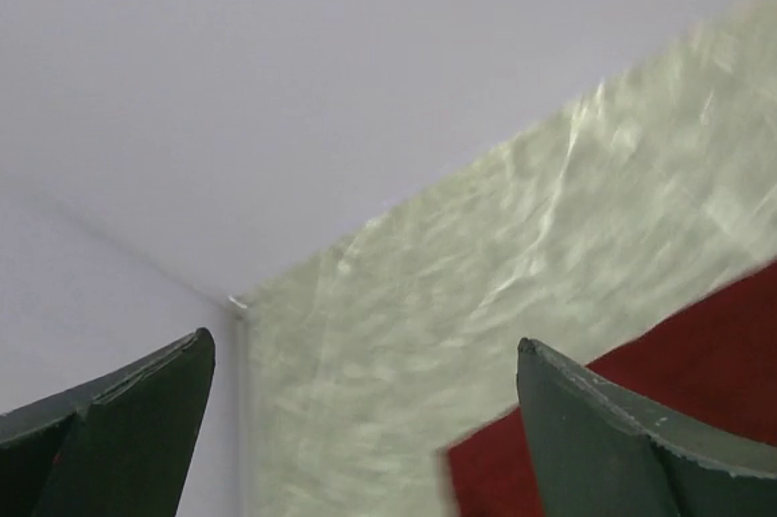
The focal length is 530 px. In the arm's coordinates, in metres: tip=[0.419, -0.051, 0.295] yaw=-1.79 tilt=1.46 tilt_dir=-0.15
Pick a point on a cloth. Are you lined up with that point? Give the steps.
Cloth: pixel (731, 361)
Where the gripper would land, going straight down: (603, 500)
Gap right in the image ≈ 0.098 m
Gap up in the image ≈ 0.074 m
Image right, in the arm's axes = (cos(yaw), sin(yaw)) = (cos(-1.79), sin(-1.79)) = (-0.217, -0.976)
Image up, in the arm's axes = (-sin(yaw), cos(yaw)) = (0.976, -0.217)
Move = gap right × image right + gap up × image up = 0.098 × (-0.217, -0.976) + 0.074 × (0.976, -0.217) = (0.051, -0.112) m
Target = tip + move = (0.419, -0.051) + (0.051, -0.112) = (0.470, -0.163) m
Length of the move = √(0.051² + (-0.112)²) = 0.123 m
Lined up (within 0.02 m)? 0.123 ≥ 0.02, so no
